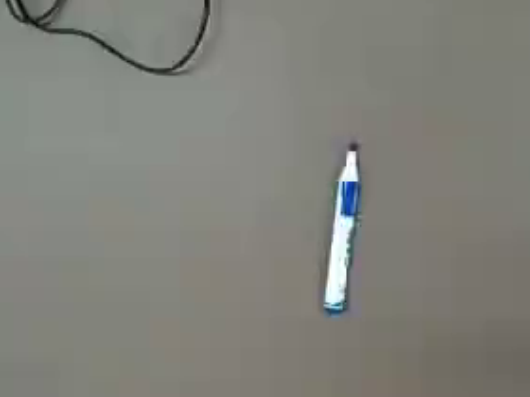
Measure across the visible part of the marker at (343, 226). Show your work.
Real span ≈ 13.7 cm
Edges: (333, 313), (354, 144)
Span in the image = sqrt((354 - 333)^2 + (313 - 144)^2) = 170 px
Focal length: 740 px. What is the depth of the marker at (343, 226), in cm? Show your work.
Depth = focal length * real span / span in the image = 740 * 13.7 / 170 = 59.6 cm
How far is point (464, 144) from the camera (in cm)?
58.4
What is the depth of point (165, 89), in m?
0.589
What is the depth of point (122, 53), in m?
0.587
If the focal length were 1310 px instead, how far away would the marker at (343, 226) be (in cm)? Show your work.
Depth = focal length * real span / span in the image = 1310 * 13.7 / 170 = 105.6 cm
